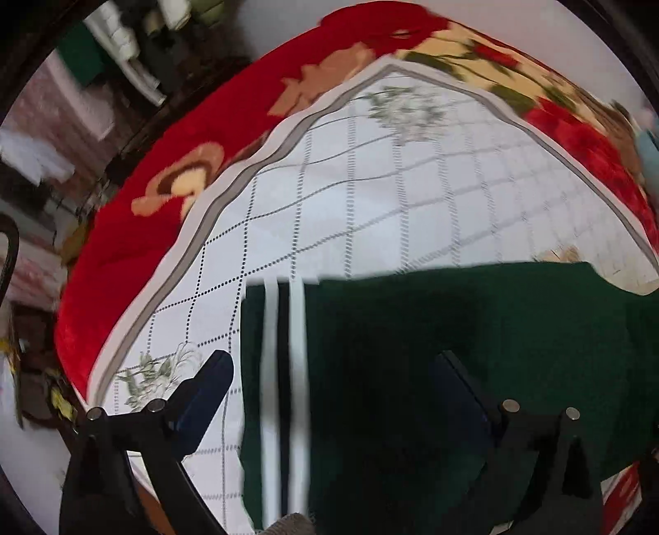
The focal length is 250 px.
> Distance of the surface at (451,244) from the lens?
About 229 millimetres
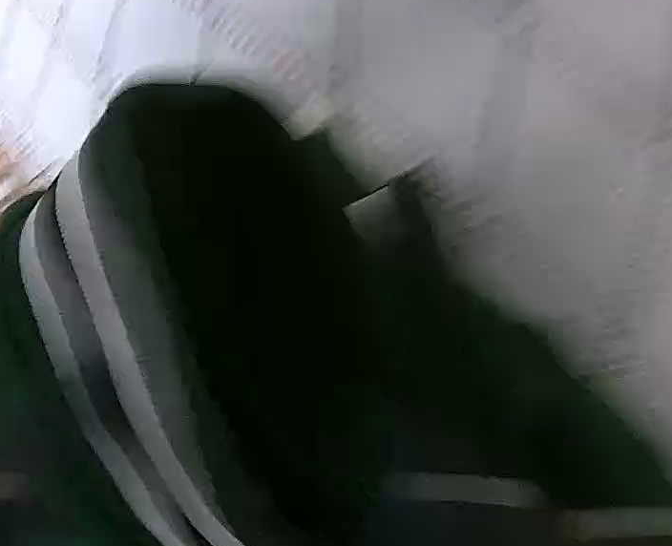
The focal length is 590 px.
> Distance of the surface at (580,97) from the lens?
About 142 millimetres
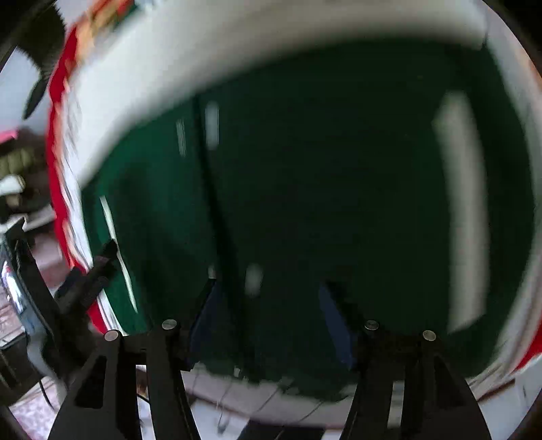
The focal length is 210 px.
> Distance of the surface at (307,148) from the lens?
About 104 millimetres
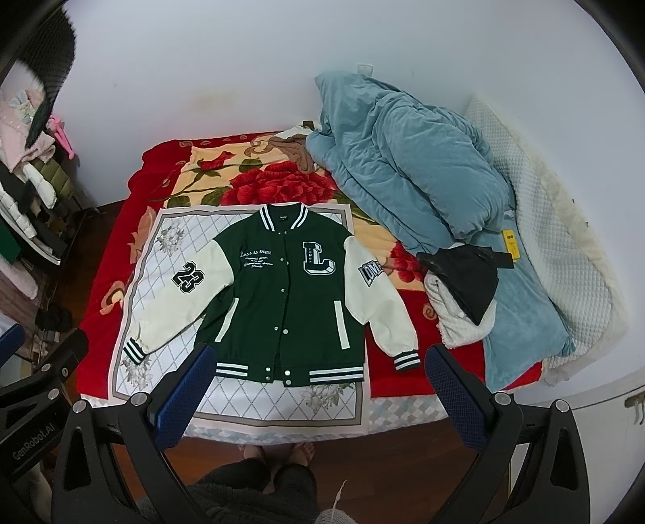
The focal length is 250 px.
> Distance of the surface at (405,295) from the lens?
About 802 millimetres
